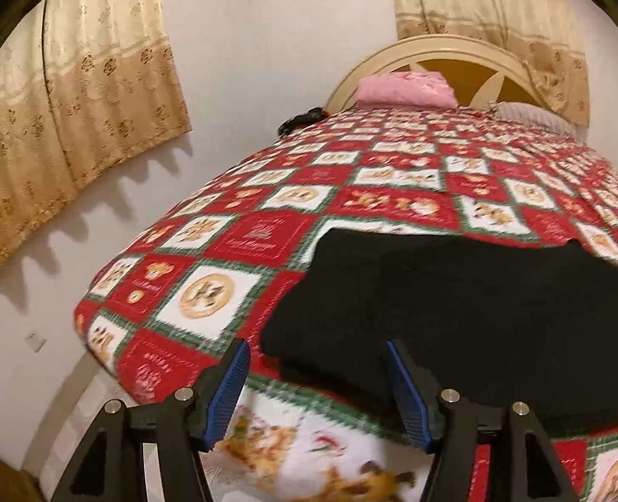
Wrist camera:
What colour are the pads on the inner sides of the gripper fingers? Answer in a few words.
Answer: Blue
Work out how far the pink folded cloth located at (406, 89) is from the camera's viewpoint. Give it in inches. Answer in a sentence.
Answer: It's 44.2 inches away.
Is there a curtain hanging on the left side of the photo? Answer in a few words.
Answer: Yes, there is.
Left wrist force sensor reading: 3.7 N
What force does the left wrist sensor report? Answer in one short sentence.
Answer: The left wrist sensor reports a force of 3.7 N.
Now find how far point (326, 497) is from the pink folded cloth located at (406, 89). Give it in inches. Tell me briefly.
Answer: ~59.8 inches
camera to point (324, 60) distance pls
Give it in inches. Tell me briefly.
Answer: 58.6 inches.
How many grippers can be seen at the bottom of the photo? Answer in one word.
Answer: Two
